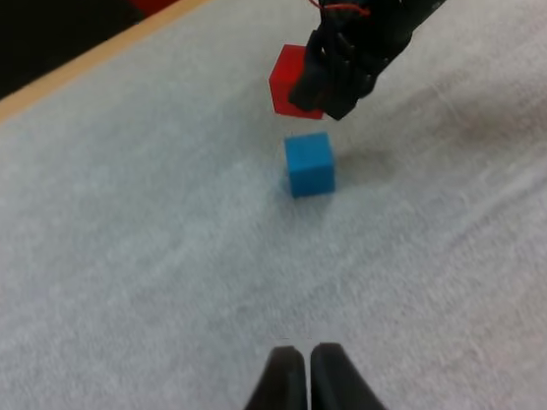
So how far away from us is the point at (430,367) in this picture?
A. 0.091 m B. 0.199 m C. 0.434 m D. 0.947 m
C
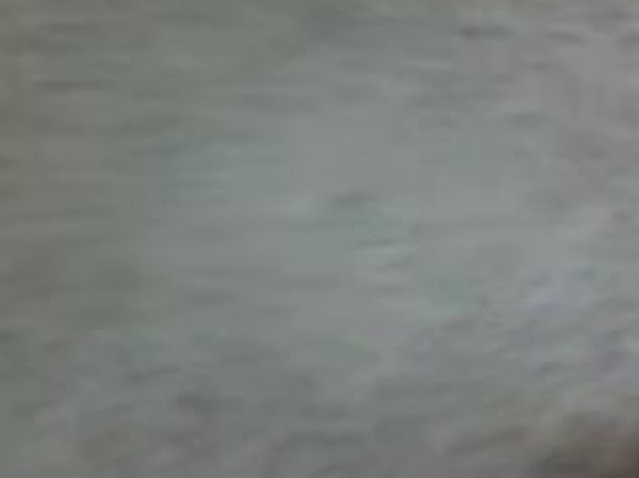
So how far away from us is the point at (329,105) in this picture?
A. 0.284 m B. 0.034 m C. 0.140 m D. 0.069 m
C
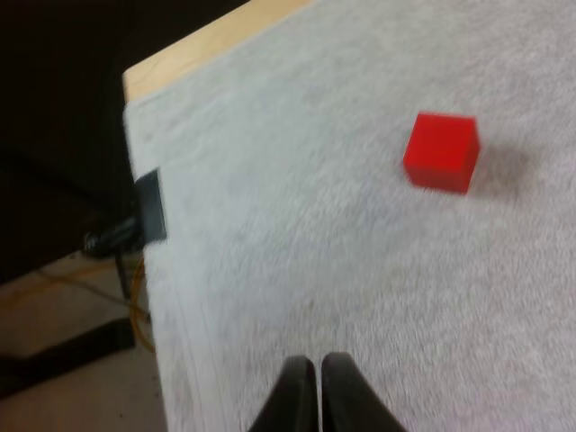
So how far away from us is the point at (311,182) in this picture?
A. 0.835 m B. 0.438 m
B
